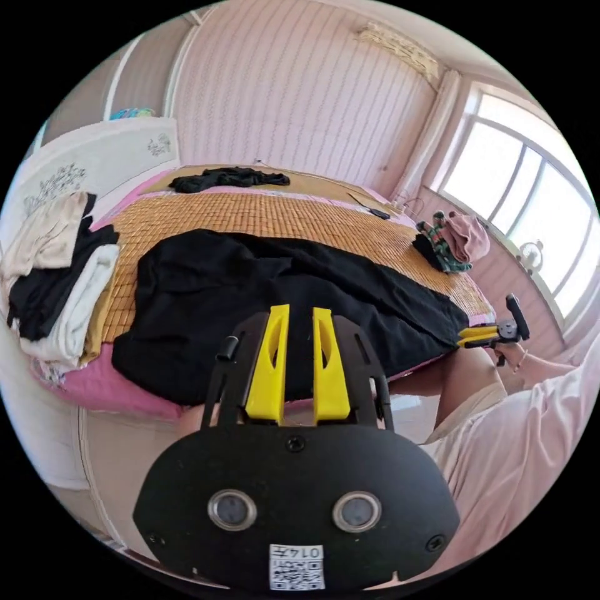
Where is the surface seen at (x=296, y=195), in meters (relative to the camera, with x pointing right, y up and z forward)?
(-0.041, 0.754, 1.060)

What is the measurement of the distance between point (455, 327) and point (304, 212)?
903 millimetres

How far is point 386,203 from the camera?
1.58 metres

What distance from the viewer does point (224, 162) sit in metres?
1.52

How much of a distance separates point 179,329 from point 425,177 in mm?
3005

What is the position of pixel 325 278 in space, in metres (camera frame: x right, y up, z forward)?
(0.065, 0.078, 0.482)

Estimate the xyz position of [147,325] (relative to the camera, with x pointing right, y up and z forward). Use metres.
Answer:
(-0.307, -0.039, 0.267)

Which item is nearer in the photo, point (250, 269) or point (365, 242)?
point (250, 269)

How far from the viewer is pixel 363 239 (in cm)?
81.8

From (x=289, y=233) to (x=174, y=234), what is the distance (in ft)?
1.49

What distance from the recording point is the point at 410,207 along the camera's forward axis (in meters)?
2.02

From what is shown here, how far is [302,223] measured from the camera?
77.3cm

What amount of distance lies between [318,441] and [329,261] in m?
0.53

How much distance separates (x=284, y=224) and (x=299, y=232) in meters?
0.09

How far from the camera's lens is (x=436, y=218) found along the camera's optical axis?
822 millimetres

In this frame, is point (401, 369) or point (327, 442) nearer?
point (327, 442)

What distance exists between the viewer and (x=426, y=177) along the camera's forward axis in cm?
166.4

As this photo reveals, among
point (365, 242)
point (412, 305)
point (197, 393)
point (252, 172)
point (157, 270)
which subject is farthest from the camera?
point (252, 172)

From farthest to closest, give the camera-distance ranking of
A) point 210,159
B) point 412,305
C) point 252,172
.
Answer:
point 210,159 > point 252,172 > point 412,305

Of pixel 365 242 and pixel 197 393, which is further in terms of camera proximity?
pixel 365 242

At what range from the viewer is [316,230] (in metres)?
0.76

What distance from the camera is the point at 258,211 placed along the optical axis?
2.495ft

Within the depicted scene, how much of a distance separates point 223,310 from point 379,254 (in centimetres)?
70.7
